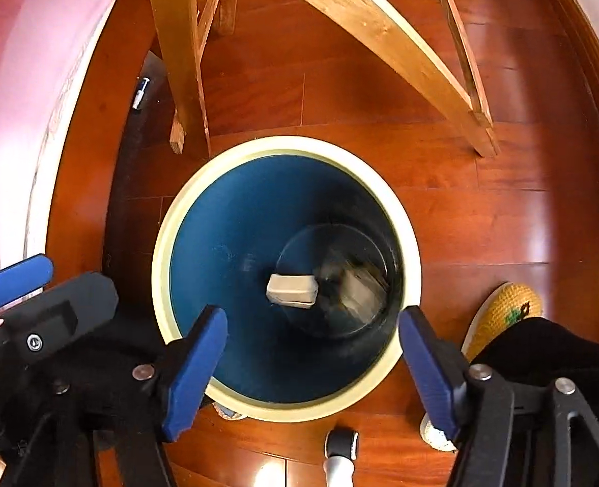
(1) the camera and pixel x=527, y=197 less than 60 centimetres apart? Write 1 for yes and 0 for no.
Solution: 1
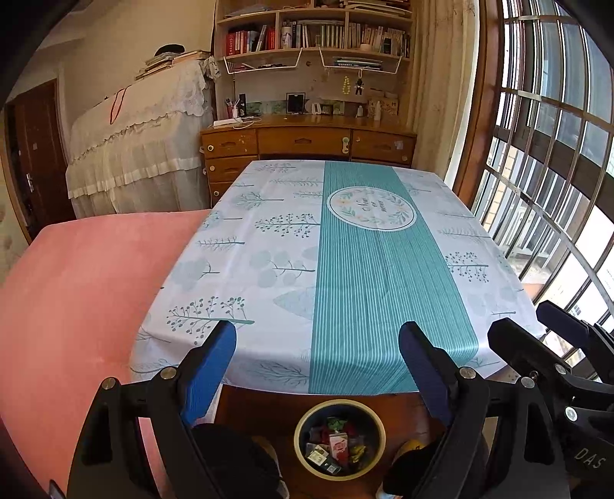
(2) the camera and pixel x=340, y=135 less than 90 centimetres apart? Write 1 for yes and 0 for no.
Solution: 0
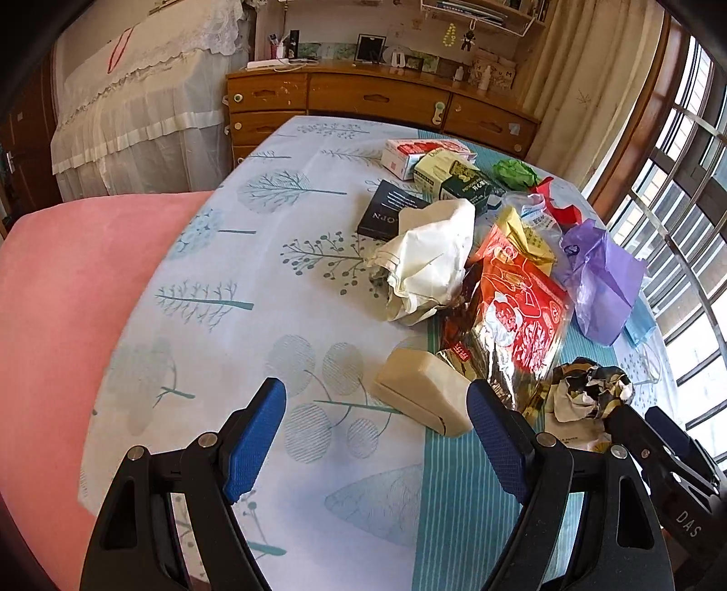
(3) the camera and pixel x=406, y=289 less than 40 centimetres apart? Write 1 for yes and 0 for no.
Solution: 1
